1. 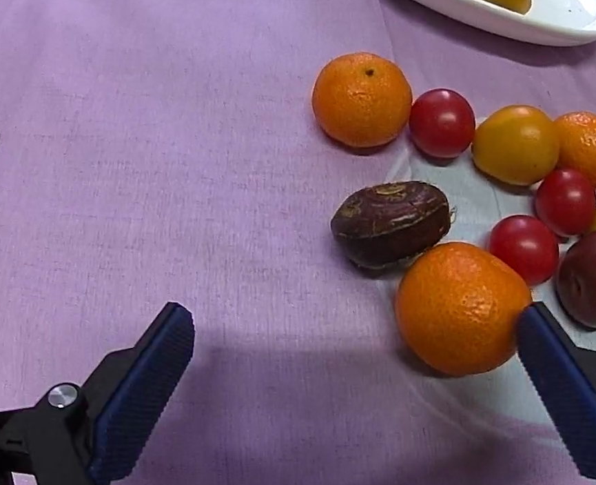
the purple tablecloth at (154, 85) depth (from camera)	0.193 m
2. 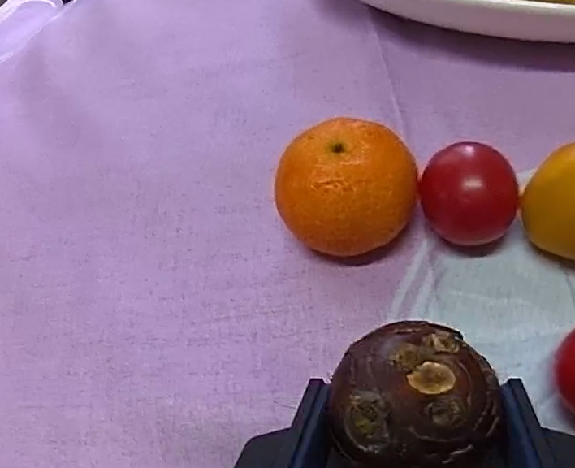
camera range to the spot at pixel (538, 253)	0.140 m
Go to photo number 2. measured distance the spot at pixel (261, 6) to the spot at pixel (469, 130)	0.164 m
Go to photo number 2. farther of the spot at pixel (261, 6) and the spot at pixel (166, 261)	the spot at pixel (261, 6)
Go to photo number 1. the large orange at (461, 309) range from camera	0.116 m
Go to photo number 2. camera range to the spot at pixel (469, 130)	0.177 m
